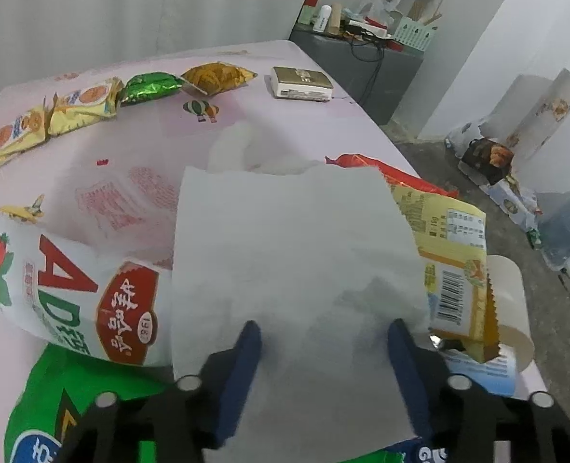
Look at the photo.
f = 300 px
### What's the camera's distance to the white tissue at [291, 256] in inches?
5.2

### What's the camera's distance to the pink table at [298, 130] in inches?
12.7

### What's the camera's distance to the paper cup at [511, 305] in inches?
5.9

